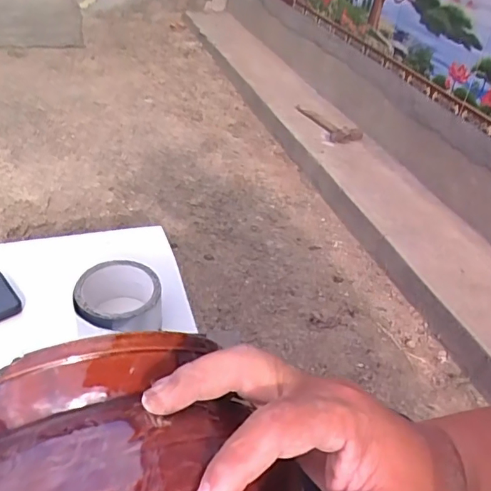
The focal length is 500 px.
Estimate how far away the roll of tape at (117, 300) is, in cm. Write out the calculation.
Edges: (72, 296), (161, 296)
Real span ≈ 9.7 cm
Apparent span = 161 − 72 = 89 px
Depth = focal length × real span / apparent span = 500 × 9.7 / 89 = 54.5 cm
